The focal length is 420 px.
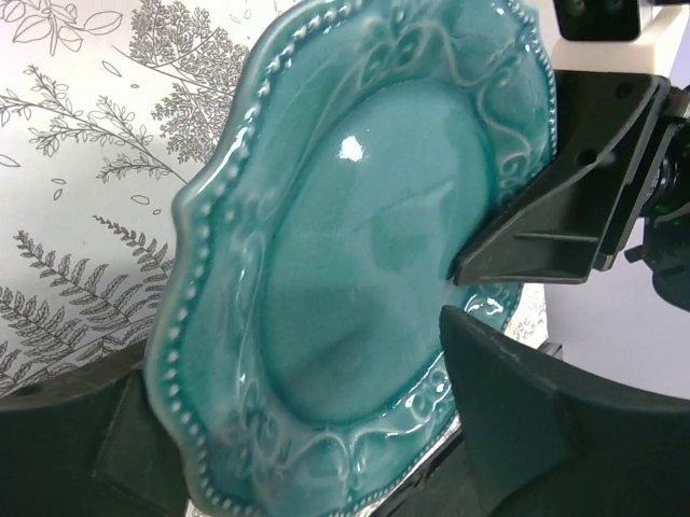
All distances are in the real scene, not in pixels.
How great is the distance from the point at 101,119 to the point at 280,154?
138 mm

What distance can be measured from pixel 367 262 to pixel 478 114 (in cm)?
7.3

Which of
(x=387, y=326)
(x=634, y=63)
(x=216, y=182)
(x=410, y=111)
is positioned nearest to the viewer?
(x=216, y=182)

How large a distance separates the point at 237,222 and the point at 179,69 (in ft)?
0.560

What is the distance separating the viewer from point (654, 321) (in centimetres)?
66.8

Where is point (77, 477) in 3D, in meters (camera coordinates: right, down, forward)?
(-0.041, 0.034, 0.066)

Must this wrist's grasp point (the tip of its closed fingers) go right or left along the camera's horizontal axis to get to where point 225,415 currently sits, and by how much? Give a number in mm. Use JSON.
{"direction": "left", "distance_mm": 24}

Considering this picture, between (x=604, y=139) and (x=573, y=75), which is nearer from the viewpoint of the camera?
(x=604, y=139)

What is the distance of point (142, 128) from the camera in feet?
0.650

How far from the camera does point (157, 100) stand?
0.670ft

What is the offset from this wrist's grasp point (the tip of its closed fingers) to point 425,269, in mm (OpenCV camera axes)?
(39, -15, 31)

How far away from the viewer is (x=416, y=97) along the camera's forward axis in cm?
13.7

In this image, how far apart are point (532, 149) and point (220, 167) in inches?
6.01

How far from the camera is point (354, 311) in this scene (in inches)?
6.20

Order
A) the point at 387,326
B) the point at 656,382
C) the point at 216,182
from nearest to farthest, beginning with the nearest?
the point at 216,182 → the point at 387,326 → the point at 656,382

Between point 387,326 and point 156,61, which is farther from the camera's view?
point 156,61

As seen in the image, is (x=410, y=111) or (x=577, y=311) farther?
(x=577, y=311)

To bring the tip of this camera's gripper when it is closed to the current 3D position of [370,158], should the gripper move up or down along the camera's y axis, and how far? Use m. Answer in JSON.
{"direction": "up", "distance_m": 0.051}

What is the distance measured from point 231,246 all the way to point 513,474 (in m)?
0.076

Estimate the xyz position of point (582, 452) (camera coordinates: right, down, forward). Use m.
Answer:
(0.038, 0.029, 0.065)

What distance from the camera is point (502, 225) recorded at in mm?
188

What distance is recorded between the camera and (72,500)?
6.8 cm

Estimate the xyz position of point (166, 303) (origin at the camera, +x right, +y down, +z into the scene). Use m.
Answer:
(-0.032, 0.008, 0.078)

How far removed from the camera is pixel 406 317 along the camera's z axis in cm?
18.3

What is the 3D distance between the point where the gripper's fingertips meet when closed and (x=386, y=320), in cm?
3.3

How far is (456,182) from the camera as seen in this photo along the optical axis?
172 mm

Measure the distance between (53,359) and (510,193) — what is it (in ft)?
0.685
